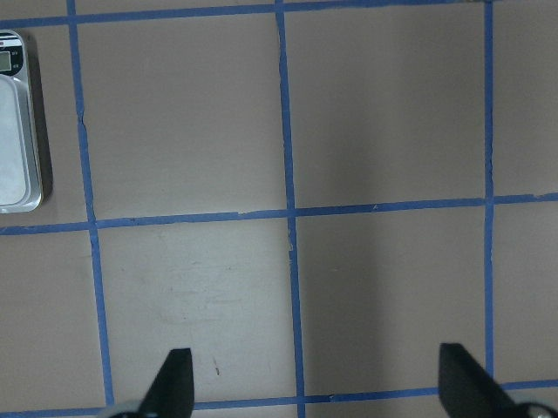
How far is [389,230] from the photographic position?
494mm

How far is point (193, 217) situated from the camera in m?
0.491

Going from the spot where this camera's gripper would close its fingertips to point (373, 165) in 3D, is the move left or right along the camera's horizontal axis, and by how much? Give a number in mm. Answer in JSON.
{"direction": "right", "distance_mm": 99}

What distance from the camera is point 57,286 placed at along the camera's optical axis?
0.496 meters

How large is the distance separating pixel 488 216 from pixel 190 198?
364 mm

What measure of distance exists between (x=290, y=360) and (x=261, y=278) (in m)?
0.111

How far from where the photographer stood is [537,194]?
1.614 feet

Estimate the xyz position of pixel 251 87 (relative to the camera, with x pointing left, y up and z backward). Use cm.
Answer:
(3.5, 14.6, -47.7)

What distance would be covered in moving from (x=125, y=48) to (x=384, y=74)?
304 mm

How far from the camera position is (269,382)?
51.0 centimetres

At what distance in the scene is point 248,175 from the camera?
487mm

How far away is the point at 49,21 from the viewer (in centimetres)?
46.8

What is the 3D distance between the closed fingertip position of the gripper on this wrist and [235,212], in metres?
0.342

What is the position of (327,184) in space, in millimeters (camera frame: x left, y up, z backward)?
(-56, 32, -488)

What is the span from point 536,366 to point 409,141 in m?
0.330

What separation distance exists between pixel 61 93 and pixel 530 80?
55.6 cm

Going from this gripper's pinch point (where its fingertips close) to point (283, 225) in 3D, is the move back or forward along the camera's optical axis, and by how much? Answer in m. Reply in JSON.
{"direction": "forward", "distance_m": 0.332}

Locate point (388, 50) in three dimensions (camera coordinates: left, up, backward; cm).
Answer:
(-12.6, 18.9, -47.5)

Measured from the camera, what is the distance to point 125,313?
500 mm

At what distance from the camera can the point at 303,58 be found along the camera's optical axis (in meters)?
0.475

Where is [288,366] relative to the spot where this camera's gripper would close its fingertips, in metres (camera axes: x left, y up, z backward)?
(0.004, -0.138, -0.348)

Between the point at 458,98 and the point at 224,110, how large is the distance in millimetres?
278
